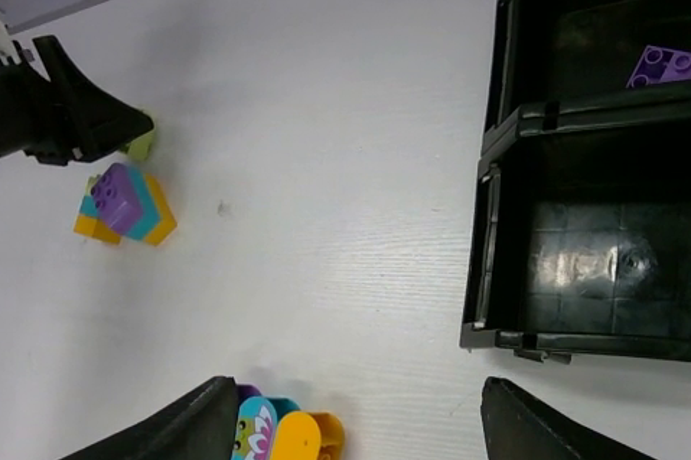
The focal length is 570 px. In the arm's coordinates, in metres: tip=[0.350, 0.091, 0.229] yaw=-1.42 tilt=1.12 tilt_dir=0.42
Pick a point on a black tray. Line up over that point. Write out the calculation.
Black tray: pixel (648, 221)
Going straight down, the gripper lands at: (541, 406)
Offset right in the image ≈ 0.067 m
Offset up in the image ≈ 0.104 m
Image right, in the arm's axes = (cos(yaw), sin(yaw)) = (cos(-1.42), sin(-1.42)) = (0.150, -0.989)
Image up, in the arm's axes = (-sin(yaw), cos(yaw)) = (0.989, 0.150)
Move = offset right × image right + offset up × image up = 0.067 × (0.150, -0.989) + 0.104 × (0.989, 0.150) = (0.113, -0.051) m
Target = tip + move = (0.350, 0.091) + (0.113, -0.051) = (0.463, 0.040) m
Distance to move = √(0.113² + (-0.051)²) = 0.124 m
Already lined up (within 0.02 m)? 0.124 ≥ 0.02, so no
